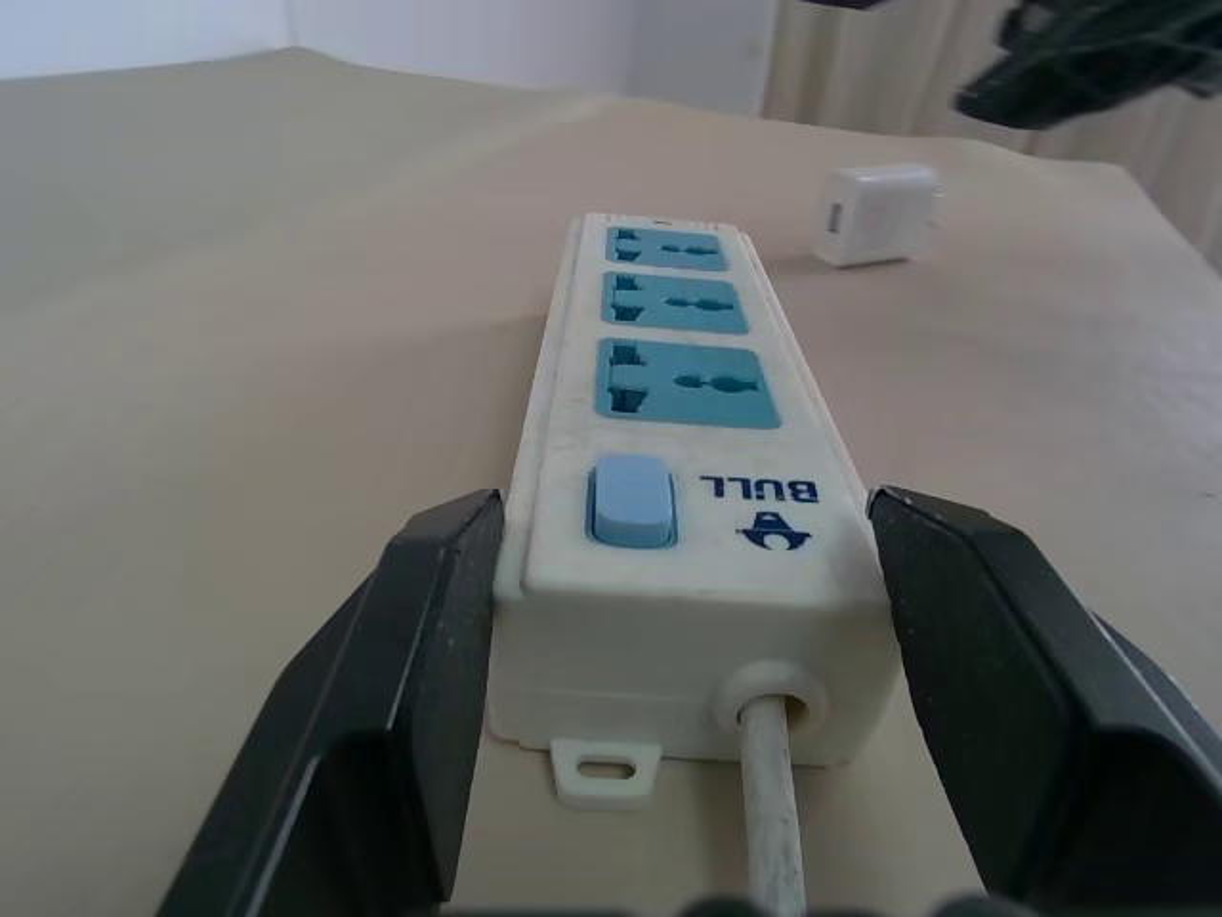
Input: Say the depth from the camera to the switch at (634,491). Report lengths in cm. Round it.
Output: around 11 centimeters
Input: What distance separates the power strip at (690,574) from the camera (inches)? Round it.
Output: around 4 inches
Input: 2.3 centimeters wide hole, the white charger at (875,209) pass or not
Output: no
